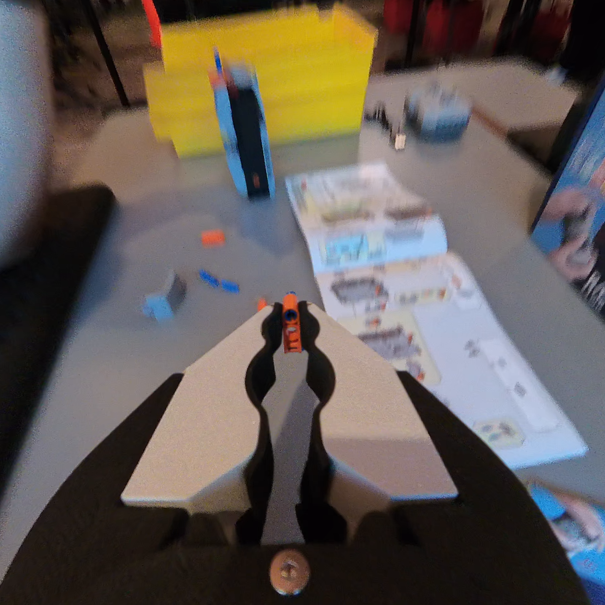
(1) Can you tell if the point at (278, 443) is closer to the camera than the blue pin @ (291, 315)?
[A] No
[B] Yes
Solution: [A] No
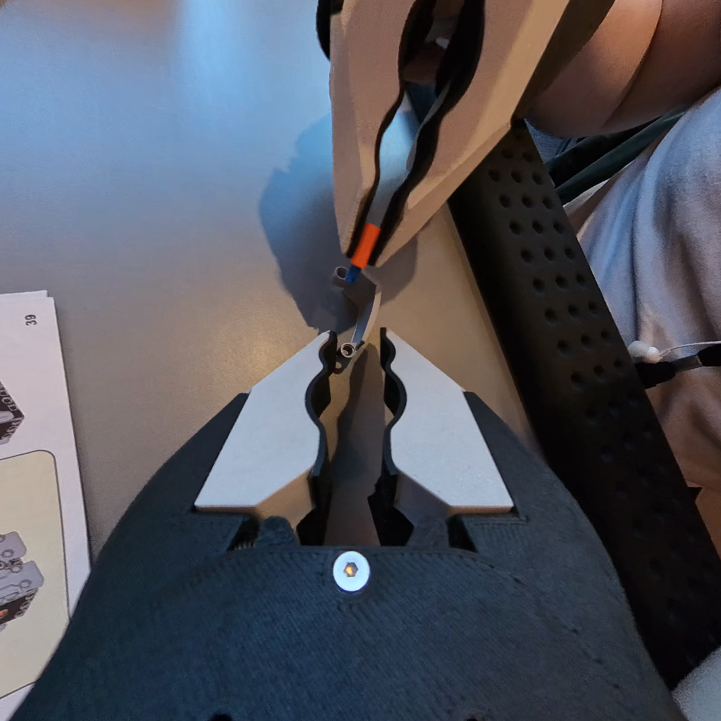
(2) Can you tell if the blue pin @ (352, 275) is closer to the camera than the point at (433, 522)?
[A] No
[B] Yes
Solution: [A] No
